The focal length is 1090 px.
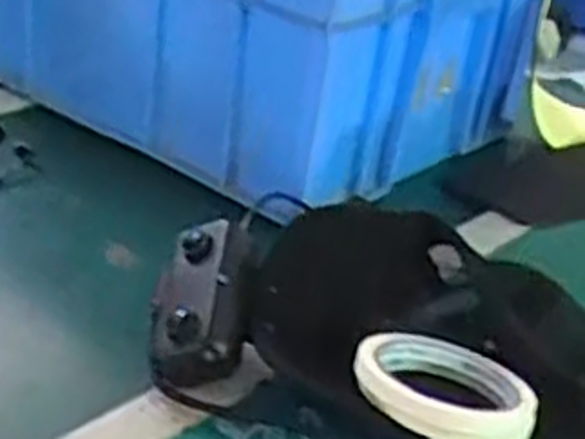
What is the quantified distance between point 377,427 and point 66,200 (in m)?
0.36

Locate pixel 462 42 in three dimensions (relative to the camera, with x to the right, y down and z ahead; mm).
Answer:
(141, -146, 912)

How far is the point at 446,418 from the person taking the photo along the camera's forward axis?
572mm

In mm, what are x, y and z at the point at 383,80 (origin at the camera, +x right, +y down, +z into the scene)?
(70, -108, 855)

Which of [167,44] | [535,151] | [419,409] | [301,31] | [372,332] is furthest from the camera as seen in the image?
[535,151]

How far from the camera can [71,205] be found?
83.9cm

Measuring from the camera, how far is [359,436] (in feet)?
1.95

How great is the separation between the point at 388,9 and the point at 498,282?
0.818 ft

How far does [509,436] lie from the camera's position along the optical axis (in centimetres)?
58.2

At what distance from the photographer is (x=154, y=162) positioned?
0.90 meters

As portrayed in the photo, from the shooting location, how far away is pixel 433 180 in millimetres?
938

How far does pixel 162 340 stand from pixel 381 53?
32.2 centimetres

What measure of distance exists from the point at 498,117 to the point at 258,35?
29.7cm

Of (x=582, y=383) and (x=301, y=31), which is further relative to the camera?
(x=301, y=31)

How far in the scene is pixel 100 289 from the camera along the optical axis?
2.418 feet

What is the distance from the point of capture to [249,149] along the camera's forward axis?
0.88 m

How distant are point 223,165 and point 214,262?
25.3cm

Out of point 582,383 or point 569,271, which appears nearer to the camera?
point 582,383

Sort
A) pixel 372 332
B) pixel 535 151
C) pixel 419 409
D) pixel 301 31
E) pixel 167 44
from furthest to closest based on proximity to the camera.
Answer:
pixel 535 151 > pixel 167 44 > pixel 301 31 > pixel 372 332 > pixel 419 409

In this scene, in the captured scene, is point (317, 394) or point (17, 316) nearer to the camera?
point (317, 394)

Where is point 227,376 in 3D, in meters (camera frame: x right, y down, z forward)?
(-0.036, 0.086, 0.607)

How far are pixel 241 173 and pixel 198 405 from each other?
0.31 m

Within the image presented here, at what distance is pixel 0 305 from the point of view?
707mm
